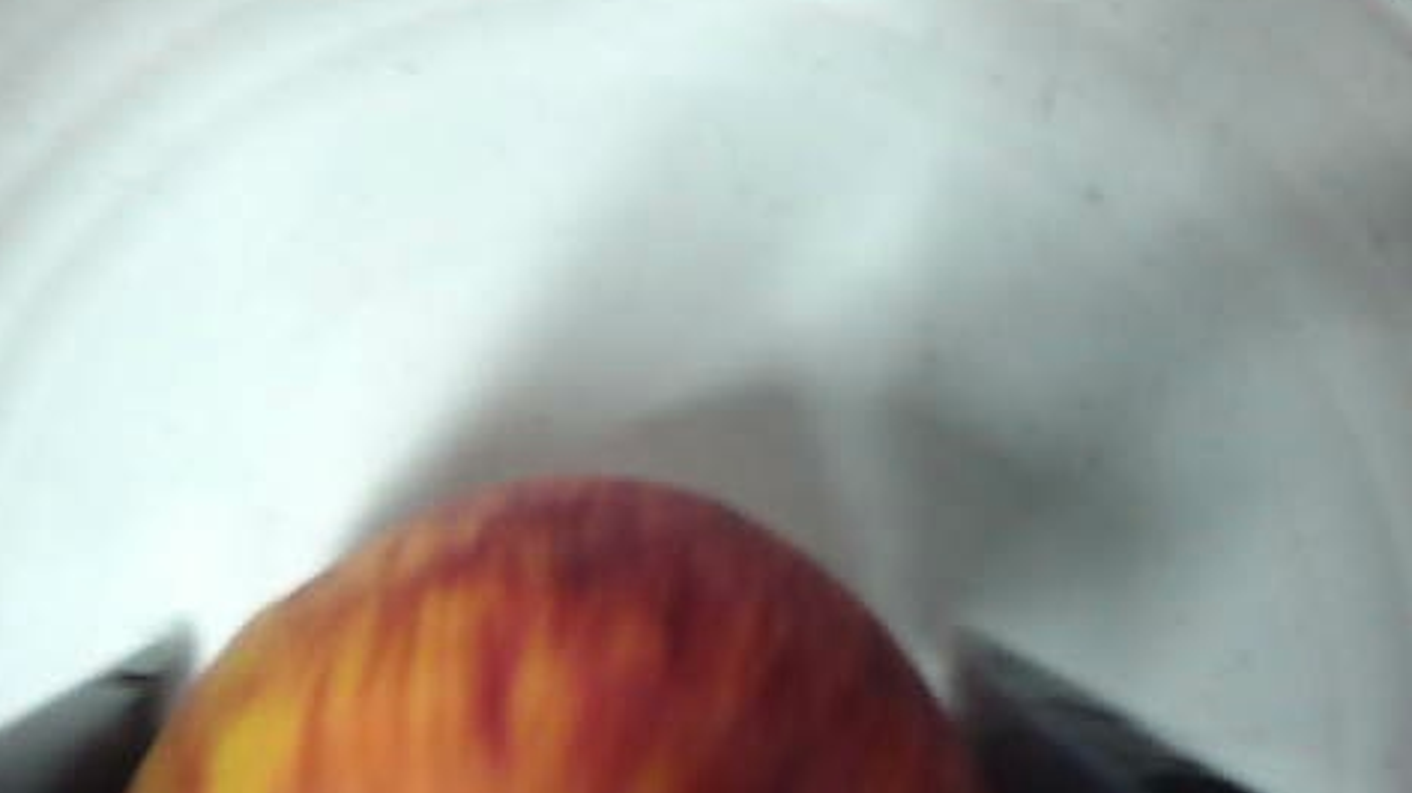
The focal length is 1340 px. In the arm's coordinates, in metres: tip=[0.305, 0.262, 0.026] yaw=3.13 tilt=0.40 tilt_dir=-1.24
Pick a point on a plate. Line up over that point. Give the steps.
Plate: at (815, 124)
Spot straight below the gripper: (576, 666)
Gap right in the picture ≈ 0.022 m
Gap up in the picture ≈ 0.053 m
Picture right, in the arm's axes = (cos(yaw), sin(yaw)) = (cos(3.13), sin(3.13)) = (-1.000, 0.012)
Picture up, in the arm's axes = (-sin(yaw), cos(yaw)) = (-0.012, -1.000)
Move = gap right * picture right + gap up * picture up = 0.022 * (-1.000, 0.012) + 0.053 * (-0.012, -1.000) = (-0.023, -0.053) m
Goal = tip + move = (0.305, 0.262) + (-0.023, -0.053) = (0.282, 0.209) m
Length of the move = sqrt((-0.023)^2 + (-0.053)^2) = 0.058 m
Lined up before moving (within 0.02 m)? 0.058 >= 0.02, so no
